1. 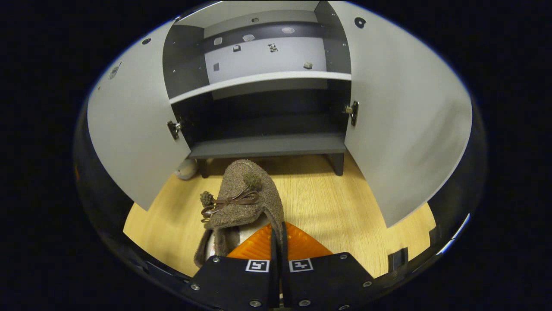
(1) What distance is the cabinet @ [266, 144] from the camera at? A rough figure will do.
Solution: 37 cm from the camera.
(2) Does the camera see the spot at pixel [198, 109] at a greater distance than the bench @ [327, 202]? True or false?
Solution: true
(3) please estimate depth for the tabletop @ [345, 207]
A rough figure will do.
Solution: About 32 cm.
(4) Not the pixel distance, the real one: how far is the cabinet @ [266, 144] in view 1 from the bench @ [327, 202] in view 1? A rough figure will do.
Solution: Estimated: 25 cm.
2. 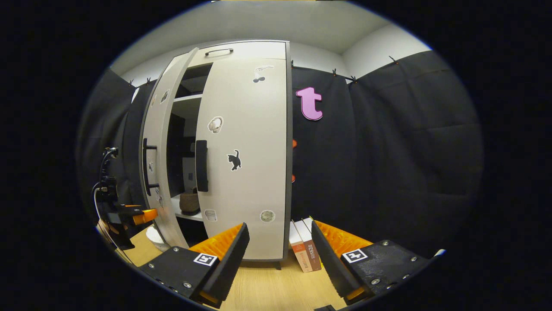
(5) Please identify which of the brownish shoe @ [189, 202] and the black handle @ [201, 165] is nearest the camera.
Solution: Going with the black handle.
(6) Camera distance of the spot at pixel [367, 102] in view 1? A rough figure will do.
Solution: Estimated at 19 cm.
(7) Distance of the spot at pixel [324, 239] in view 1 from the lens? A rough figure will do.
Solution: 25 cm or so.
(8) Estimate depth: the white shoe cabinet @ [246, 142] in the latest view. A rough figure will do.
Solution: Approximately 34 cm.
